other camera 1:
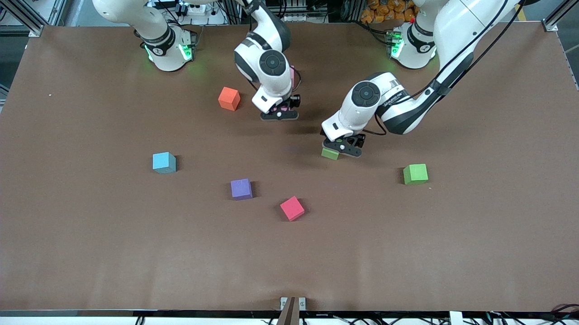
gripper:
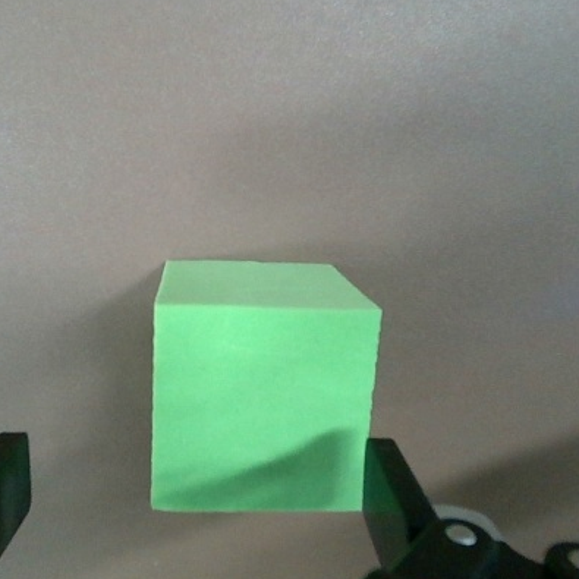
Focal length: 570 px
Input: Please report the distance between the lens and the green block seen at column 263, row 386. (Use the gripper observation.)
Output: 147 mm
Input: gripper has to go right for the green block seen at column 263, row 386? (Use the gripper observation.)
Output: yes
